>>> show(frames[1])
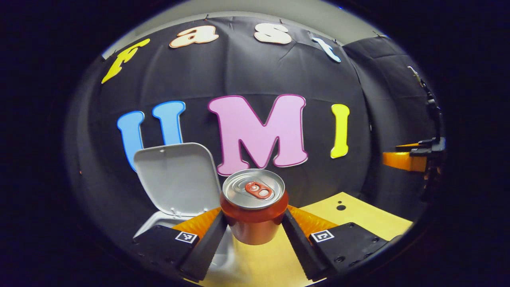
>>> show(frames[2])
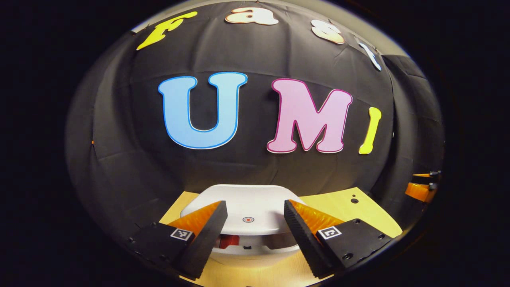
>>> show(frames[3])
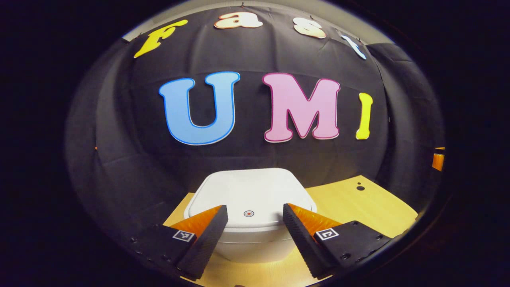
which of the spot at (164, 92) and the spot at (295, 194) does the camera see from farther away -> spot at (164, 92)
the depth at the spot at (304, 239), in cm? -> 6.8
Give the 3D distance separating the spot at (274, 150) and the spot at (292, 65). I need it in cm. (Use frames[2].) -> 37.2
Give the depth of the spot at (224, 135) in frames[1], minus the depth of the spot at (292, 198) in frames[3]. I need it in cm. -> 21.4
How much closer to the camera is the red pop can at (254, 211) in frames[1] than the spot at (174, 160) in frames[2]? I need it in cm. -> 39.0
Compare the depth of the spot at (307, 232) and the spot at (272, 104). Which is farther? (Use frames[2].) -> spot at (272, 104)
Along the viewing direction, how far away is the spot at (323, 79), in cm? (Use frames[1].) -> 44.7
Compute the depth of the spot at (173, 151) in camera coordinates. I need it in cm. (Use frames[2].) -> 45.5
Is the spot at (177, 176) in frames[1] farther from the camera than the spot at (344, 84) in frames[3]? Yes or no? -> No.
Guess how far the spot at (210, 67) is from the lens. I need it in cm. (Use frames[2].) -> 33.5
